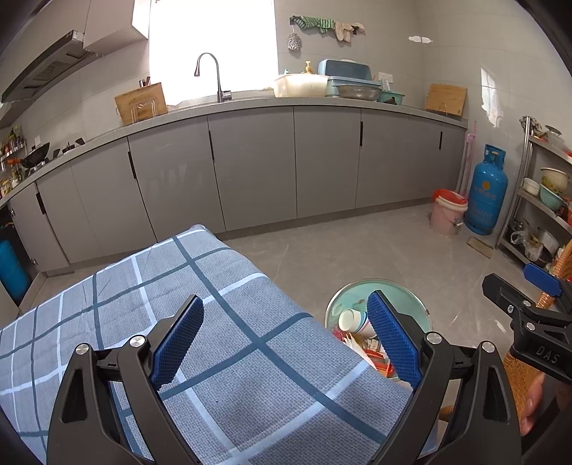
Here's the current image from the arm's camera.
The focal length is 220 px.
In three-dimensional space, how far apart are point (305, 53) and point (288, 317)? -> Between point (305, 53) and point (288, 317), the distance is 1765mm.
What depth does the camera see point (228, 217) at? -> The camera's distance to point (228, 217) comes out to 1203mm.
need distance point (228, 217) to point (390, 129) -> Measured point to point, point (228, 217) and point (390, 129) are 1123mm apart.
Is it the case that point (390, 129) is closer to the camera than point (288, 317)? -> no
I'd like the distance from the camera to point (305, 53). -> Point (305, 53) sits 1241mm from the camera.
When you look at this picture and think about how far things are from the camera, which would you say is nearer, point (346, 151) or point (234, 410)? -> Between point (234, 410) and point (346, 151), the nearer to the camera turns out to be point (234, 410).
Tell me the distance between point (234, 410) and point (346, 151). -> The direct distance between point (234, 410) and point (346, 151) works out to 1266mm.
